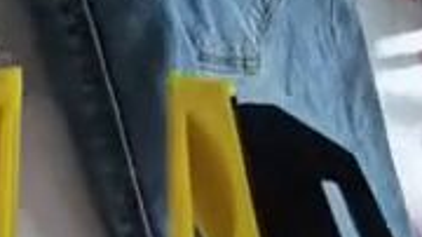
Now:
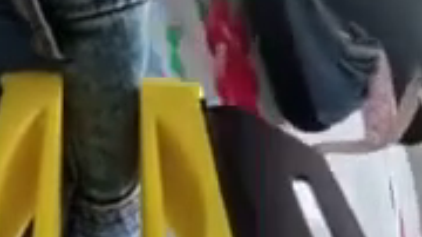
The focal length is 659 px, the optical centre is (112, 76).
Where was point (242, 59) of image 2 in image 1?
out of view
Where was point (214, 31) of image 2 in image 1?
out of view
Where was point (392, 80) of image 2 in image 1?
out of view
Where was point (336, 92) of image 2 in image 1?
out of view
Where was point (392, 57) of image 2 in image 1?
out of view
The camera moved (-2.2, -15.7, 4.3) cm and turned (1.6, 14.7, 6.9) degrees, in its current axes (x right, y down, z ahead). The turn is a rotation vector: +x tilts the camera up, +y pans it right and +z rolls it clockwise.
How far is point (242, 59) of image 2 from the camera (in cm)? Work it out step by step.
Same point in image 1: out of view, so can't triangulate
Depth by eye ≈ 73.1 cm
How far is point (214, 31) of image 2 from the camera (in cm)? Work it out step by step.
Same point in image 1: out of view, so can't triangulate
Depth by eye ≈ 66.1 cm
